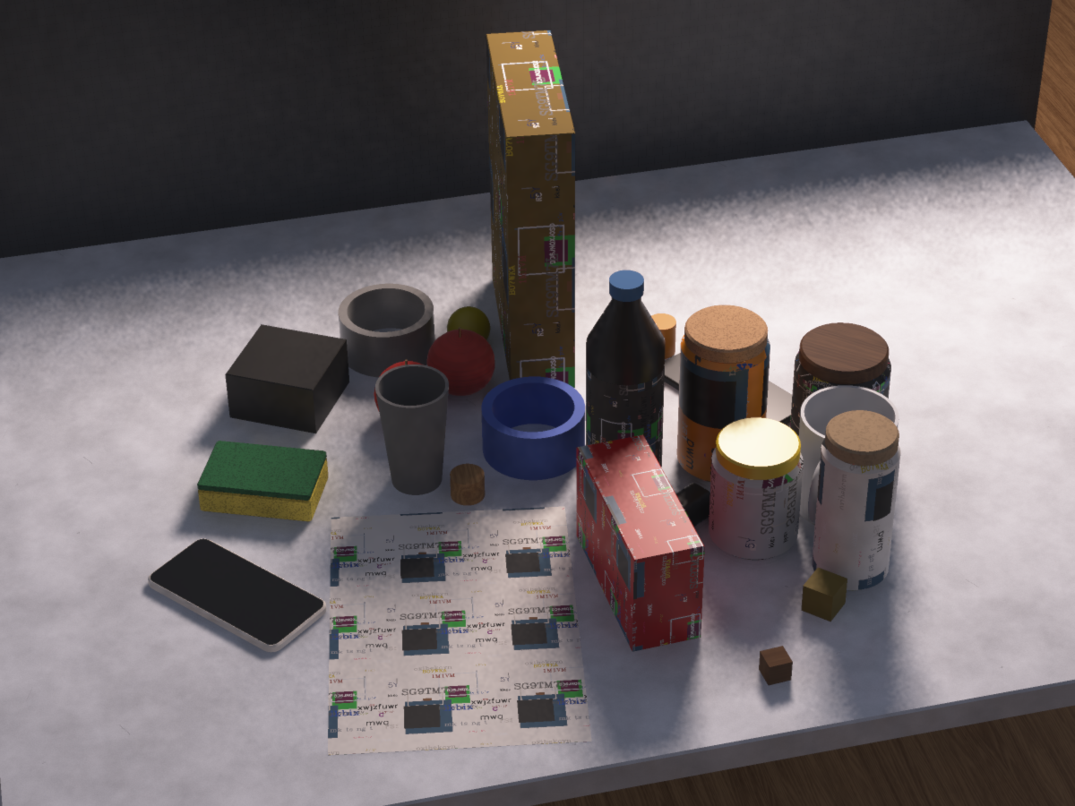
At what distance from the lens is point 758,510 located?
1972mm

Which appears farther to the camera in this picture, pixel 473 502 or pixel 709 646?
pixel 473 502

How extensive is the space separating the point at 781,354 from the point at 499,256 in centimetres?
29.3

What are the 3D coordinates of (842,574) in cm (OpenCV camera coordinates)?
(26.0, 14.6, 196.3)

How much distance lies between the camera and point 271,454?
2090 mm

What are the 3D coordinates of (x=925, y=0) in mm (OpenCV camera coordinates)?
(421, -437, 2500)

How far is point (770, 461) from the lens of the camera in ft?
6.413

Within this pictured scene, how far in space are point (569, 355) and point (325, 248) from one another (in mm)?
360

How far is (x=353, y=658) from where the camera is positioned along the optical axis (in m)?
1.917

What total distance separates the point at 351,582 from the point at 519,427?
0.263 m

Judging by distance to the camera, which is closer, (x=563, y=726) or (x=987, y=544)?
(x=563, y=726)

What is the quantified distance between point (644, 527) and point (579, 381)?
1.183 ft

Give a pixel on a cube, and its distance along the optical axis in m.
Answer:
(775, 665), 1.875 m

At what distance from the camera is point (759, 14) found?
2461 mm

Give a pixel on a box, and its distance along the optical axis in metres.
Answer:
[288,378], 2.149 metres

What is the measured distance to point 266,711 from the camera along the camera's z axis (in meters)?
1.868

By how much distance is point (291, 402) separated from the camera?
84.68 inches

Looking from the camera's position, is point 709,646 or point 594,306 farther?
point 594,306

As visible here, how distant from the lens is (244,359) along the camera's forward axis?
2.174m
